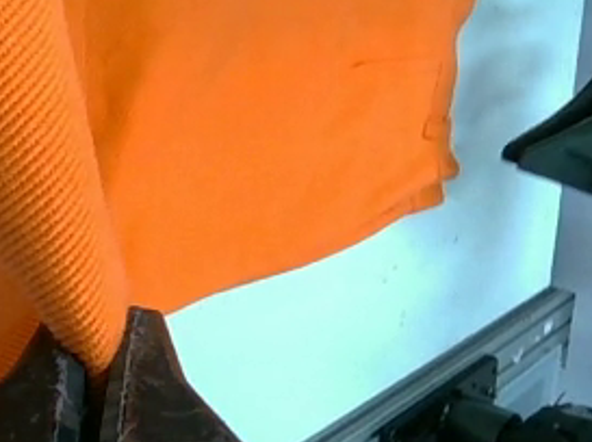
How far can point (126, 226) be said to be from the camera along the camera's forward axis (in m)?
0.423

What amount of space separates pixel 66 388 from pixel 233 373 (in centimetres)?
45.4

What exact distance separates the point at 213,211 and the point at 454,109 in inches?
12.14

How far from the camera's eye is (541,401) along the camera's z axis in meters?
1.024

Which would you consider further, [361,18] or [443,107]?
[443,107]

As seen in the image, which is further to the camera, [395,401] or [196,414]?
[395,401]

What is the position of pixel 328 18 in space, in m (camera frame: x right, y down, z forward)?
(0.018, -0.123, 0.529)

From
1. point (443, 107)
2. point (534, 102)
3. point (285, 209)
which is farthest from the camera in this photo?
point (534, 102)

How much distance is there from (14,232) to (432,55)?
565 mm

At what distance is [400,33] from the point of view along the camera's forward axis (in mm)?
601

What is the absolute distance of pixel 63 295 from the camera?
0.369ft

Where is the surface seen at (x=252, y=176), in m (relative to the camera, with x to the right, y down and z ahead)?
(-0.026, -0.026, 0.499)

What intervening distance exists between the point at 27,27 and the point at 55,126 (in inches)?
0.51

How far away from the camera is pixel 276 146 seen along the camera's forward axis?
0.511m

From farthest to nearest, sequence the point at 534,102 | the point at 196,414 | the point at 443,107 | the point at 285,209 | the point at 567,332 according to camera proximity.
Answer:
the point at 567,332
the point at 534,102
the point at 443,107
the point at 285,209
the point at 196,414

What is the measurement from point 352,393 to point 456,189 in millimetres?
198

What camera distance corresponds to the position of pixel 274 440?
0.603 metres

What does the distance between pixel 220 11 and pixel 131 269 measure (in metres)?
0.143

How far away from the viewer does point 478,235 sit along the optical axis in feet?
2.640

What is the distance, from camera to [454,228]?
76.4 centimetres

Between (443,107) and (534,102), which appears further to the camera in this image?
(534,102)

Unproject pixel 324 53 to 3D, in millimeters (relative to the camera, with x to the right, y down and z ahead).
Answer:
(16, -102, 532)

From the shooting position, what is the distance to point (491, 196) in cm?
81.0
